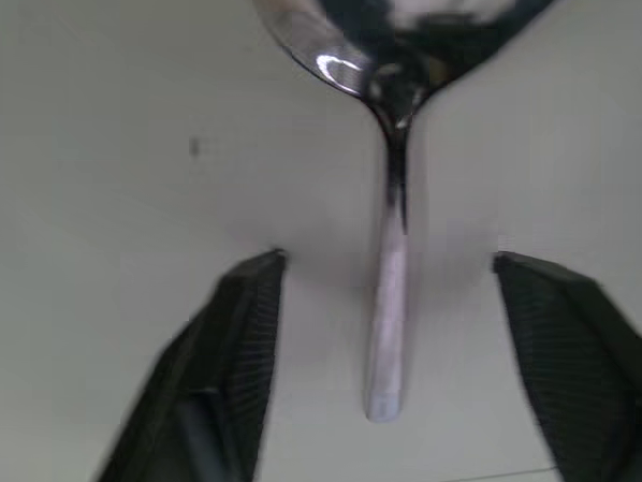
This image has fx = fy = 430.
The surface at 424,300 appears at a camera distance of 4.5 in.
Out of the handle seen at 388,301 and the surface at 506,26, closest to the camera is the surface at 506,26.
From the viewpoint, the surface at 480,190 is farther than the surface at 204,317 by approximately 1.1 in.
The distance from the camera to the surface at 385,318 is 4.5 in.
